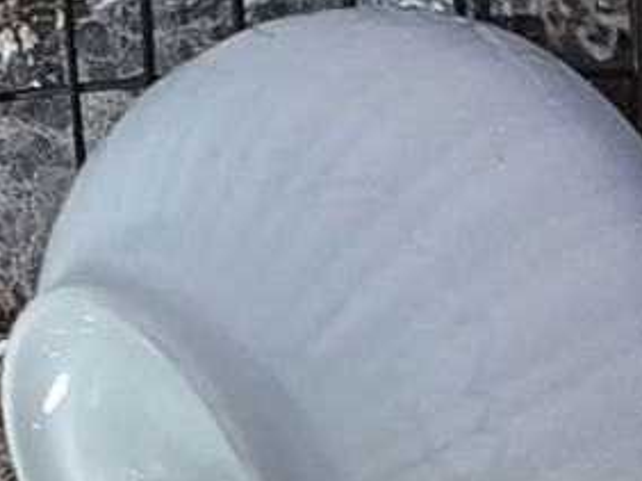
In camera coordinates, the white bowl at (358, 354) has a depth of 3.1 inches.
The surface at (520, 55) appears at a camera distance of 4.0 inches.
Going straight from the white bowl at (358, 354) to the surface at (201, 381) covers 0.6 inches.
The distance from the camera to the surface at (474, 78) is 3.7 inches.
